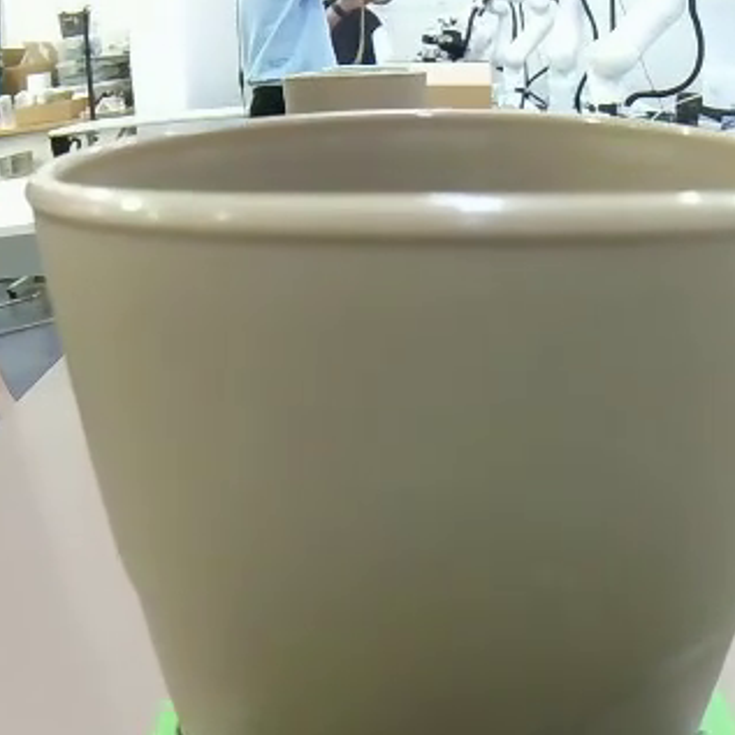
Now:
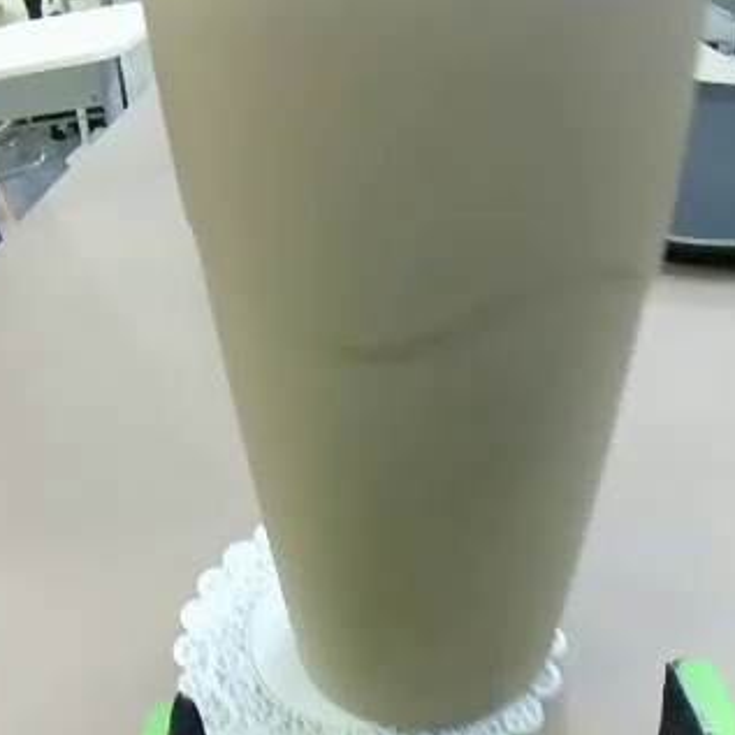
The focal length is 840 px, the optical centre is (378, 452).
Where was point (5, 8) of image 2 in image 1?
[34, 155]
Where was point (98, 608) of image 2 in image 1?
out of view
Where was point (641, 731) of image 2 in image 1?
out of view
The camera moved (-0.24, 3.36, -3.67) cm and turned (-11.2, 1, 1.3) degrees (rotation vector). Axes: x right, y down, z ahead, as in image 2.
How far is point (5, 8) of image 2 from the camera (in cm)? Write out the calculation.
In image 1: (34, 155)
Lens distortion: too large to triangulate
Depth by eye ≈ 340.5 cm
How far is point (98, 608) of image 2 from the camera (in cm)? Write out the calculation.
In image 1: out of view, so can't triangulate
Depth by eye ≈ 22.2 cm
